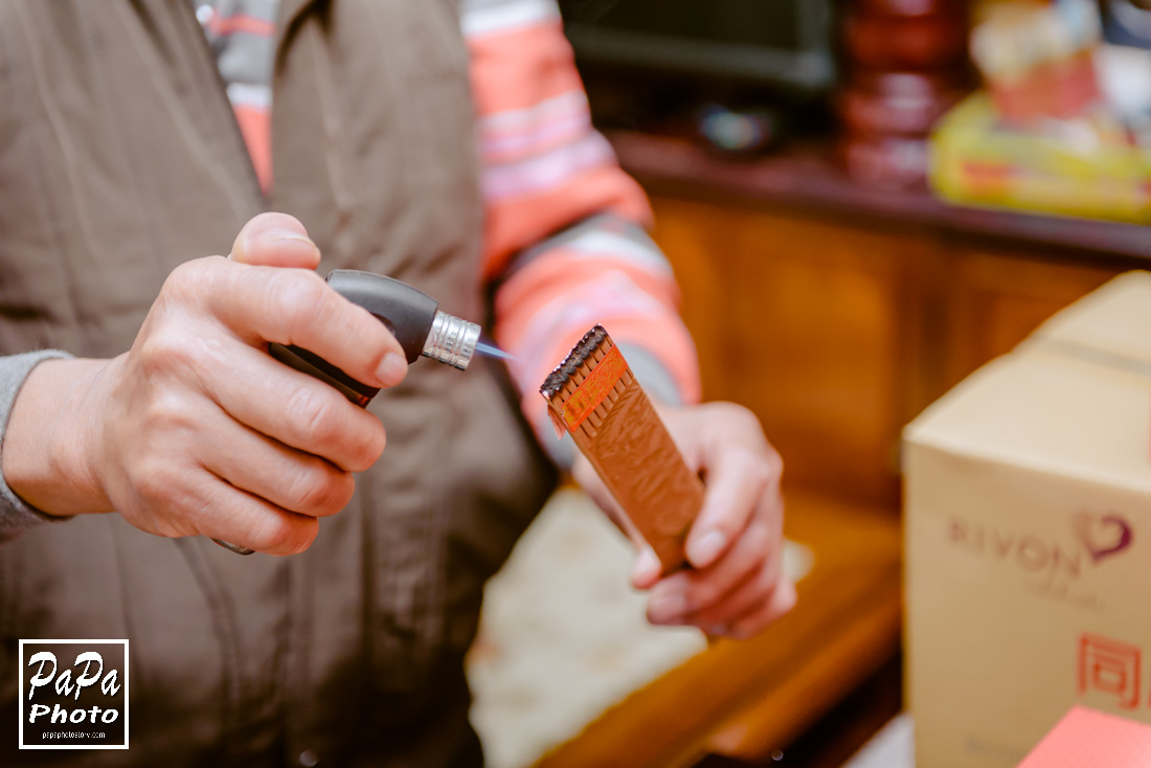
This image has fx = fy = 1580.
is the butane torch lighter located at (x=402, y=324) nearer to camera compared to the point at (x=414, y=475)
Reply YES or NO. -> YES
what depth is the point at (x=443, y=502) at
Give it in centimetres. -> 68.7 cm
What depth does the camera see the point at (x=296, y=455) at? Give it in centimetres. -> 50.9 cm
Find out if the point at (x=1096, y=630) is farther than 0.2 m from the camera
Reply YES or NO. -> YES
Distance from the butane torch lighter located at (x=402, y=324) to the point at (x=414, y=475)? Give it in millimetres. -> 178 mm
